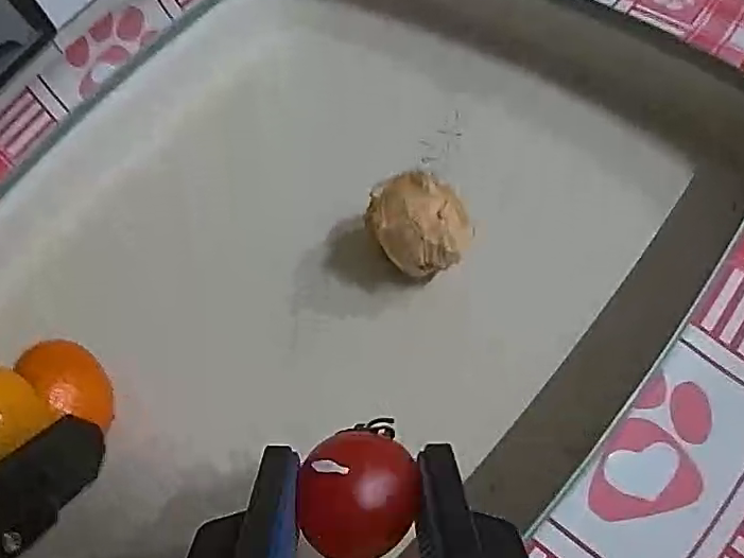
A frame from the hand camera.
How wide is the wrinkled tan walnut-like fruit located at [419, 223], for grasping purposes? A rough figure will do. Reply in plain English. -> I'd put it at 25 mm.
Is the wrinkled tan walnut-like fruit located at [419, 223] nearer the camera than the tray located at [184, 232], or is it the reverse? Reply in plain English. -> The wrinkled tan walnut-like fruit is the nearer one.
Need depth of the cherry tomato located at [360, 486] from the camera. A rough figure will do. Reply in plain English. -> About 112 mm.
